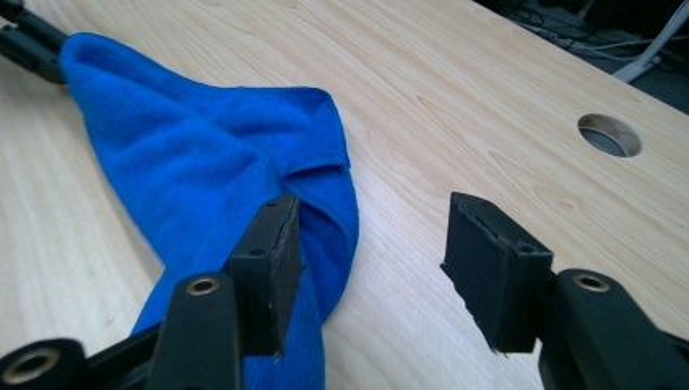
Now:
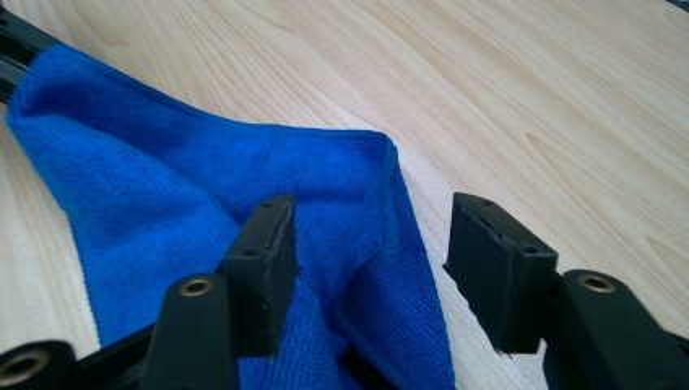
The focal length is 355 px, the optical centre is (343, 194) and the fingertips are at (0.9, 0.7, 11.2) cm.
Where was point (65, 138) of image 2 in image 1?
[101, 76]
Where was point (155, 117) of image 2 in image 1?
[152, 75]
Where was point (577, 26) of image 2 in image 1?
[455, 36]
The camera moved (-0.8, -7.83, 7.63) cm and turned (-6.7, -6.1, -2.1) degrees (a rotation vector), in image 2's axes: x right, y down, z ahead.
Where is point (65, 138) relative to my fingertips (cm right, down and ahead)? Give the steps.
Match in image 1: (101, 76)
Lens distortion: small
Without the rotation = (101, 76) rotated by (6.7, 6.1, 2.1) degrees = (148, 29)
Shift in y = 29 - 138 = -109 px
Pixels from centre = 29 - 194 = -165 px
Depth = (focal length * move down - pixels from centre * move ahead) / shift = (355 * (-7.83) - (-165) * 7.63) / (-109) = (-2779.65 - (-1258.95)) / (-109) = -1520.7 / (-109) = 14.0 cm
Right of the camera = (x - centre x) * depth / focal length = (65 - 343) * 14.0 / 355 = -11.0 cm
Down from the camera = (y - centre y) * depth / focal length = (138 - 194) * 14.0 / 355 = -2.2 cm
Offset = (right, down, depth) - fingertips = (-11.0, -2.2, 14.0) - (0.9, 0.7, 11.2) = (-11.9, -2.9, 2.8) cm
Between the fingers? no
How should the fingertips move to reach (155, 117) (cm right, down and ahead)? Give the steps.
Match in image 1: (152, 75)
Lens distortion: small
Without the rotation = (152, 75) rotated by (6.7, 6.1, 2.1) degrees = (196, 28)
Shift in y = 28 - 117 = -89 px
Pixels from centre = 28 - 194 = -166 px
Depth = (focal length * move down - pixels from centre * move ahead) / shift = (355 * (-7.83) - (-166) * 7.63) / (-89) = (-2779.65 - (-1266.58)) / (-89) = -1513.07 / (-89) = 17.0 cm
Right of the camera = (x - centre x) * depth / focal length = (155 - 343) * 17.0 / 355 = -9.0 cm
Down from the camera = (y - centre y) * depth / focal length = (117 - 194) * 17.0 / 355 = -3.7 cm
Offset = (right, down, depth) - fingertips = (-9.0, -3.7, 17.0) - (0.9, 0.7, 11.2) = (-9.9, -4.4, 5.8) cm
Between the fingers? no
